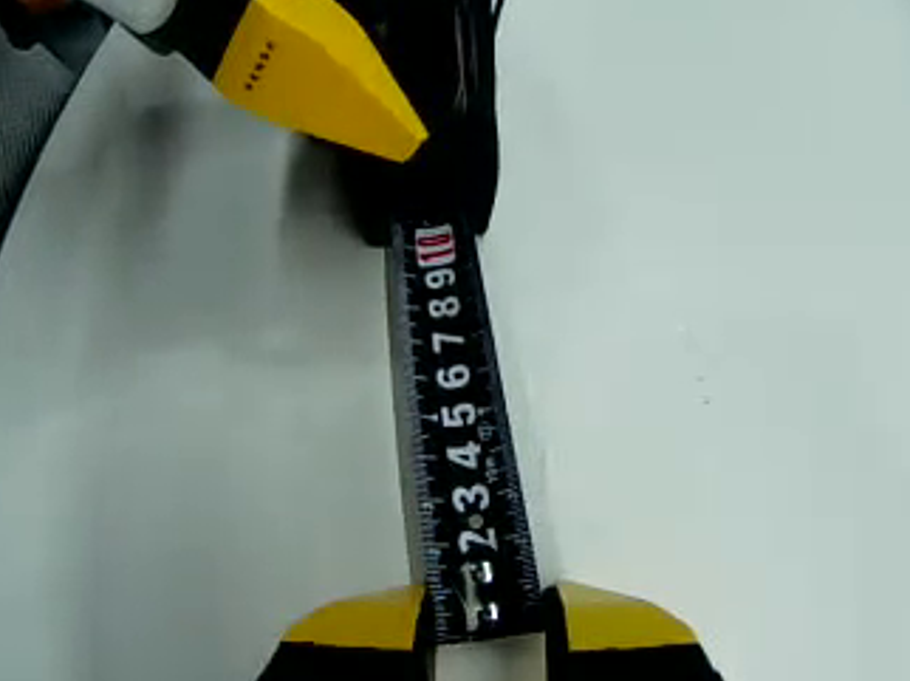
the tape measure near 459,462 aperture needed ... 2.4 cm
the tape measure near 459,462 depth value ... 12.5 cm
